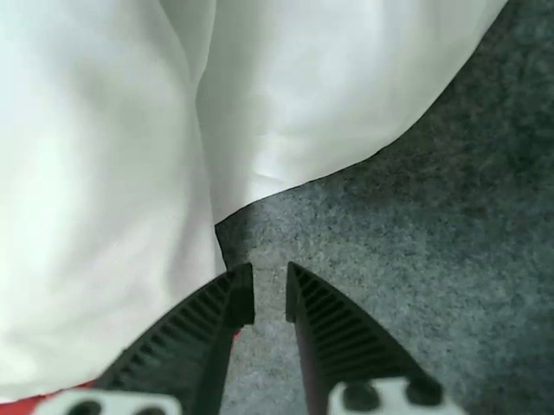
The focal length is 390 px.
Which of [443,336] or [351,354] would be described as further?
[443,336]

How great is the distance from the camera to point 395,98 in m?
0.14

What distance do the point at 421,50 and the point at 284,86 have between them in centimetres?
5.0

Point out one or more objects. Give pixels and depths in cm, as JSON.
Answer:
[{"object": "white shirt", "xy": [104, 155], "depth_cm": 9.8}]

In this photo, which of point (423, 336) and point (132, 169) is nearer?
point (132, 169)

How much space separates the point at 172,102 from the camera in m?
0.10

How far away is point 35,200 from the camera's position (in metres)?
0.10

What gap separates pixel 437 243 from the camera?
158 mm

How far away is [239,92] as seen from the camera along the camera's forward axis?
0.500 feet

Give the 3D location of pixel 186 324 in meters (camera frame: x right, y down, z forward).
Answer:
(-0.022, 0.029, 0.097)

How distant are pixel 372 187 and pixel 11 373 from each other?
14.9 cm

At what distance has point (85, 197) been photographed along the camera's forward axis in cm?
10.4

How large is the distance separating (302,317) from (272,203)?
0.08m

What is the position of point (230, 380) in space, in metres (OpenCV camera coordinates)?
(-0.022, 0.084, 0.191)

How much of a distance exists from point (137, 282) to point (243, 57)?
0.295ft

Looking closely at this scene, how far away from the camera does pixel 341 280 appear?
169 mm

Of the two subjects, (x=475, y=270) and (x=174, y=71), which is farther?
(x=475, y=270)

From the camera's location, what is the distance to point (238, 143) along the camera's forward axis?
160mm
